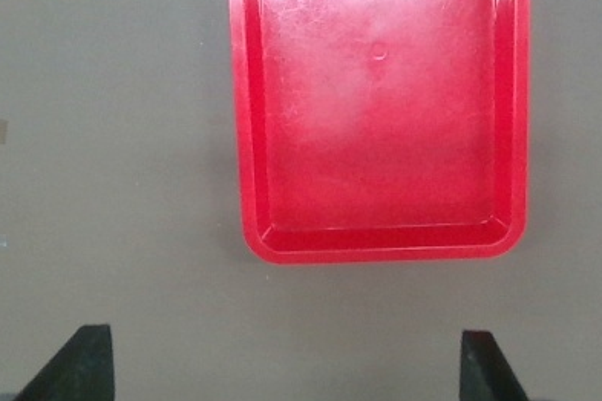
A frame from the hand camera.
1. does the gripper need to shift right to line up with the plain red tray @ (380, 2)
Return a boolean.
True
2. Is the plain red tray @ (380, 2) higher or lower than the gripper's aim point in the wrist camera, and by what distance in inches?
Up: 5.1 in
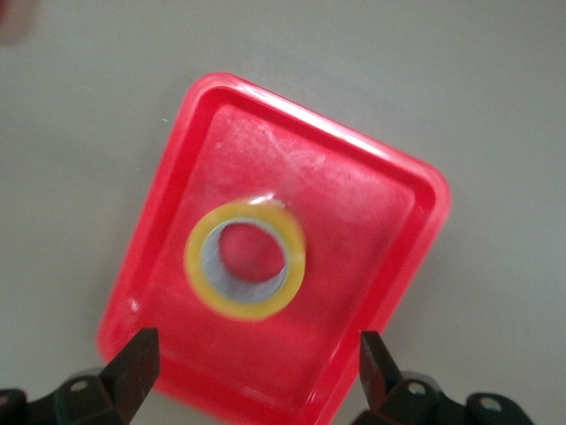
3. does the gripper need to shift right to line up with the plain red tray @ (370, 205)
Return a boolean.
True
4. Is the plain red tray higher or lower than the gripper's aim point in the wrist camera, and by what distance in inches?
Up: 1.8 in
